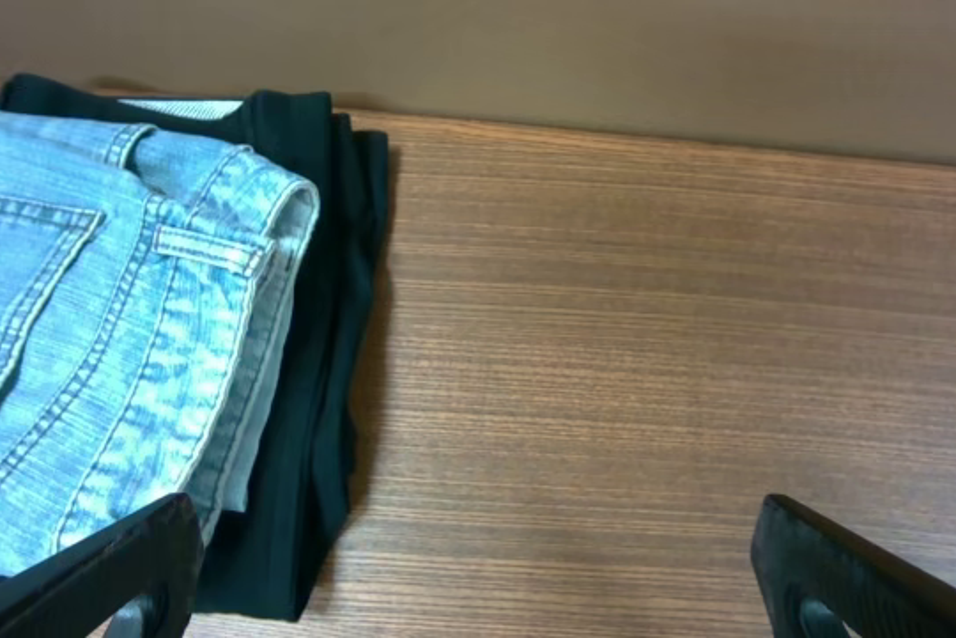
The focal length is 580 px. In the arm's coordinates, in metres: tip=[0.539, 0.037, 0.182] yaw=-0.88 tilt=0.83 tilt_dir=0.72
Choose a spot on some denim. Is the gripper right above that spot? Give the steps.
Denim: pixel (112, 236)
Where the gripper would land: (490, 536)
Gap right in the image ≈ -0.172 m
Gap up in the image ≈ 0.126 m
Image right, in the arm's axes = (cos(yaw), sin(yaw)) = (cos(-0.88), sin(-0.88)) = (0.637, -0.771)
Image up, in the arm's axes = (-sin(yaw), cos(yaw)) = (0.771, 0.637)
Move = gap right * image right + gap up * image up = -0.172 * (0.637, -0.771) + 0.126 * (0.771, 0.637) = (-0.012, 0.213) m
Goal = tip + move = (0.539, 0.037) + (-0.012, 0.213) = (0.527, 0.250) m
Length of the move = sqrt((-0.012)^2 + 0.213^2) = 0.213 m
Lined up (within 0.02 m)? 0.213 >= 0.02, so no
